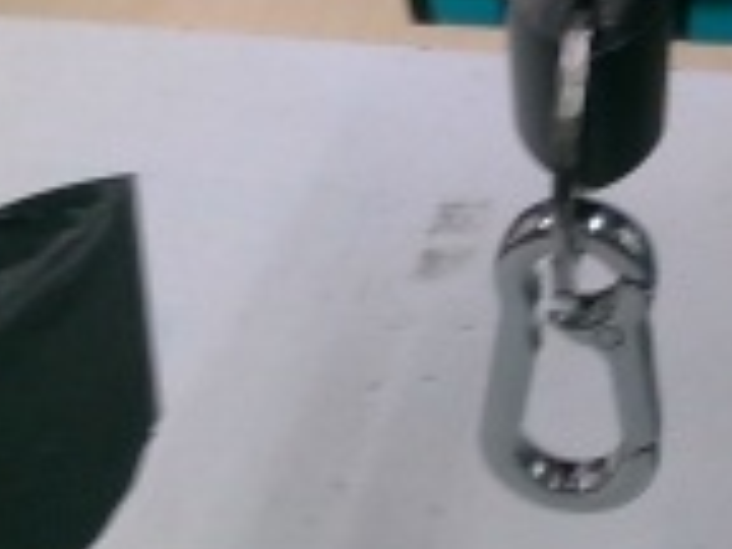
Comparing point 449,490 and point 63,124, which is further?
point 63,124

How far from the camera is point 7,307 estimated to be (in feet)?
0.250

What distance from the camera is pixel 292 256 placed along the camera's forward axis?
448mm

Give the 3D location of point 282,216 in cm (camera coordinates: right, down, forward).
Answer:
(-3.3, -2.5, 46.8)

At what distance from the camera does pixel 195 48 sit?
57.1cm

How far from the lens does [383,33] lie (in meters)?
0.602

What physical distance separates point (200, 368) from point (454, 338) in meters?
0.091

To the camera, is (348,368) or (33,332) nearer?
(33,332)

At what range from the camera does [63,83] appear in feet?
1.812

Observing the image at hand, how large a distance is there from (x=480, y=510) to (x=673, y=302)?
0.393 feet

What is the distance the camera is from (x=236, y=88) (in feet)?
1.777

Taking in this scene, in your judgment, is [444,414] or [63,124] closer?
[444,414]

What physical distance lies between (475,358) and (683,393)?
0.075m

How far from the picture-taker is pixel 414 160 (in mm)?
490

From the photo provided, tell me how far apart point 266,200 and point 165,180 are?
1.88 inches

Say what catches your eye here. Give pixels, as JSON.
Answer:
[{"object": "carabiner", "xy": [571, 353]}]

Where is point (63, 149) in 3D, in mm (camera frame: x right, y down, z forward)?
(-133, -57, 512)

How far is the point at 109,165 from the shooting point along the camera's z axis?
0.501m
